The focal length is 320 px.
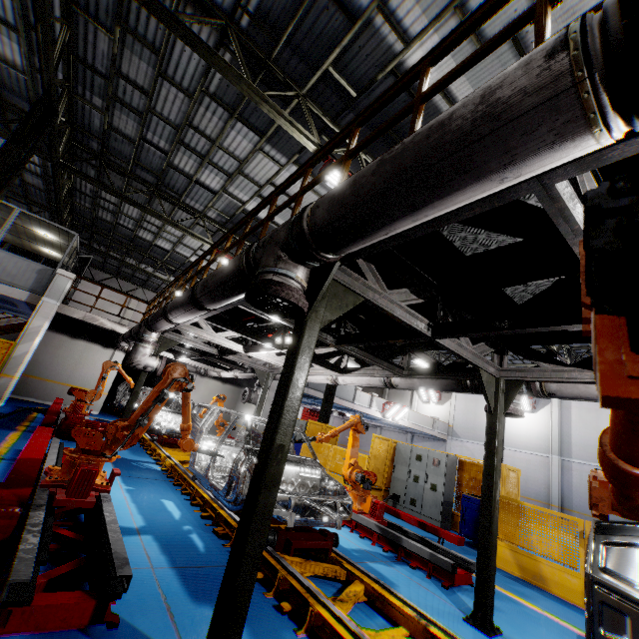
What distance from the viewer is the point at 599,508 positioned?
1.15 m

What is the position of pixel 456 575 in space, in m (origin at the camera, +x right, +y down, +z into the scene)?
(2.31, 4.31, 5.38)

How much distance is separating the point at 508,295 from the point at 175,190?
12482 millimetres

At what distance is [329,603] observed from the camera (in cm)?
333

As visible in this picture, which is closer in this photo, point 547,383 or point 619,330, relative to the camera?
point 619,330

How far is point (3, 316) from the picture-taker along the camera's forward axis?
2053 centimetres

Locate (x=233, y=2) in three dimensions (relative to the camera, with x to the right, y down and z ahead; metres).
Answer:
(-1.69, -6.21, 6.26)

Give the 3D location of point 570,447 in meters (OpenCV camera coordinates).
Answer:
(16.77, 8.57, 21.34)

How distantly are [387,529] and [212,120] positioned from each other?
36.3 ft

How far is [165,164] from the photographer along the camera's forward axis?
11086 mm

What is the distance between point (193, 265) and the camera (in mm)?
9266

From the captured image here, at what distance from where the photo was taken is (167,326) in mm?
7254

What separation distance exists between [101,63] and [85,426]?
915cm

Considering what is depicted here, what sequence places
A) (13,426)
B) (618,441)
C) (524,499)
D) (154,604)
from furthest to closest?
(524,499) > (13,426) > (154,604) > (618,441)

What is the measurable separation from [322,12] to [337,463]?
12901 millimetres

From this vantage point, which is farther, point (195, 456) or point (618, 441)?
point (195, 456)

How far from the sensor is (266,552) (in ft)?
14.0

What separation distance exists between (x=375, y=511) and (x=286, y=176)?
32.0ft

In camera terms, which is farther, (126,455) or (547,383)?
(126,455)

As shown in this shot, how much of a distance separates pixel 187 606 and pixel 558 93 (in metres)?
4.70

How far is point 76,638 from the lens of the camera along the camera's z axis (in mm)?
2428

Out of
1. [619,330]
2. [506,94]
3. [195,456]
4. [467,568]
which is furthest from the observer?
[195,456]

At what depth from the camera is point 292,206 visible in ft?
38.3
